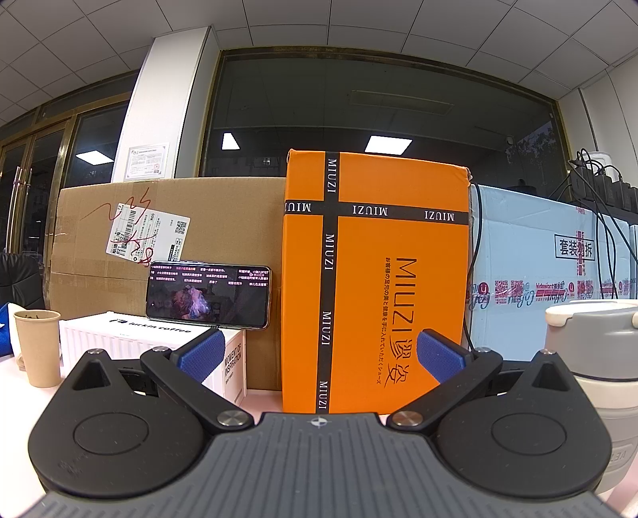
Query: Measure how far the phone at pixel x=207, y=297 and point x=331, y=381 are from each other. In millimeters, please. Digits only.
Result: 176
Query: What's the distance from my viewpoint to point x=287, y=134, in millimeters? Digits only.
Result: 2797
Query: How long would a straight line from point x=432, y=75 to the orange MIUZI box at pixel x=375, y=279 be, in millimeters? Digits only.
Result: 2602
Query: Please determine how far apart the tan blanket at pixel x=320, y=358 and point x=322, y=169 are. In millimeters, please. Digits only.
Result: not visible
